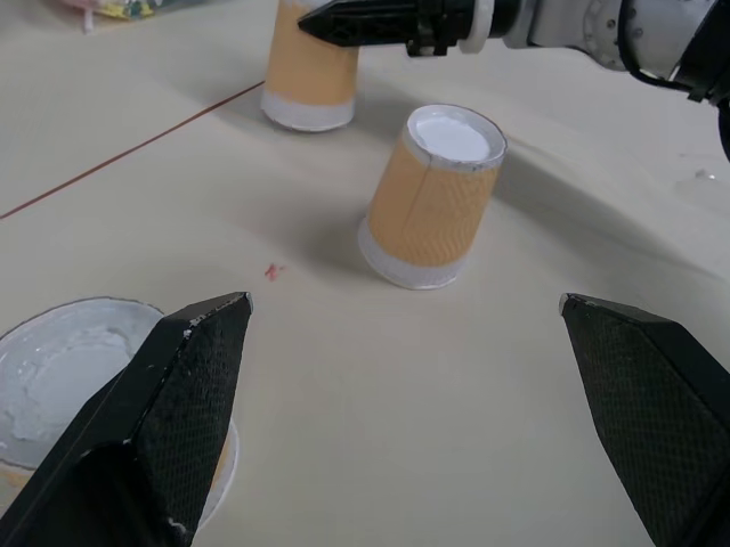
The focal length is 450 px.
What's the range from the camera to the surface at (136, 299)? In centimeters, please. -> 23.3 centimeters
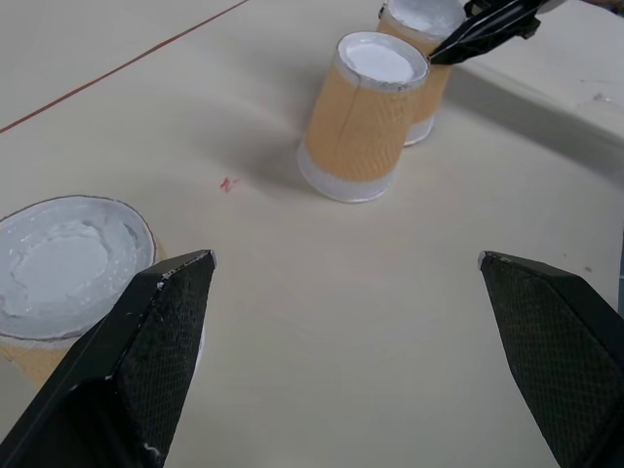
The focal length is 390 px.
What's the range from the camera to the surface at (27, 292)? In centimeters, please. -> 11.6 centimeters
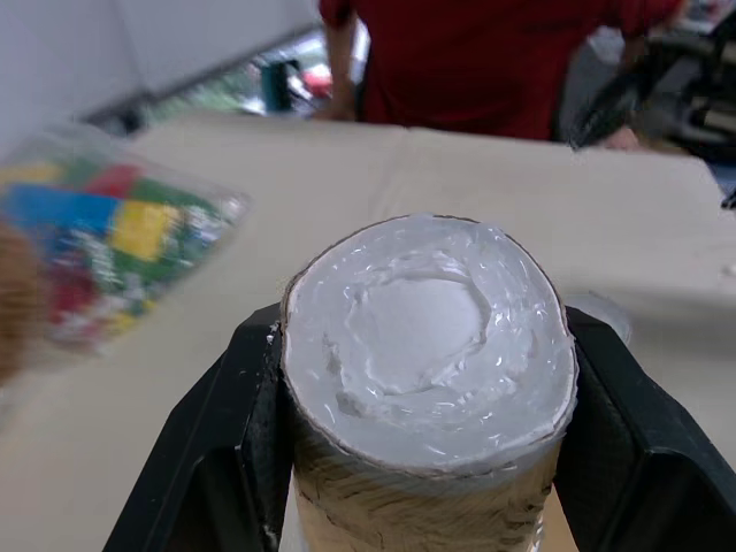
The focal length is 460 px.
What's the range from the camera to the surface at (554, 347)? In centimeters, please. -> 7.0 centimeters
